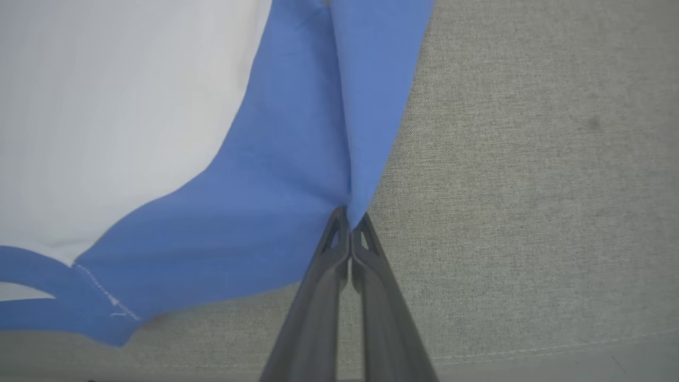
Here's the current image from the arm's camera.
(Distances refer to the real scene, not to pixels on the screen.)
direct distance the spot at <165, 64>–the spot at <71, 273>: 13cm
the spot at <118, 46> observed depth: 15cm
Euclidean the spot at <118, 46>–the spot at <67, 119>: 5cm
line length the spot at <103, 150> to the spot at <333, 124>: 13cm
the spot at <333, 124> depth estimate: 13cm
